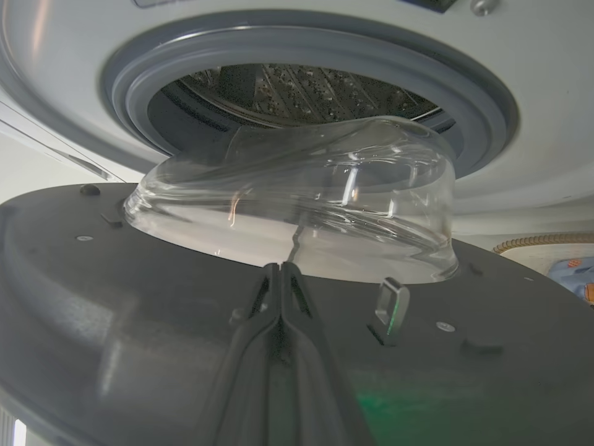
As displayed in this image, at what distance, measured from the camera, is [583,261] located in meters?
0.421

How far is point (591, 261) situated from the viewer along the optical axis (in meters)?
0.409

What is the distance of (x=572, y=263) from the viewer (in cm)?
43.9

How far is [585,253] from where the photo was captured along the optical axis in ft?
1.320
